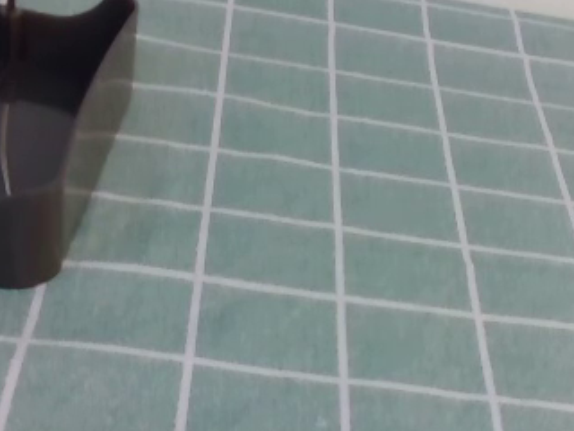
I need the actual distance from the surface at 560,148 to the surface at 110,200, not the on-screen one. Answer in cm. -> 19.7 centimetres
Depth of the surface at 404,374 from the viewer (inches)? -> 13.2 inches
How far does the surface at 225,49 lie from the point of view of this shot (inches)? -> 19.0 inches
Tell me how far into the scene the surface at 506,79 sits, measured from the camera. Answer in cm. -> 50.6 centimetres
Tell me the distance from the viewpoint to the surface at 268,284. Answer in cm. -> 36.0 centimetres
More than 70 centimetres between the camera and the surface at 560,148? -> no
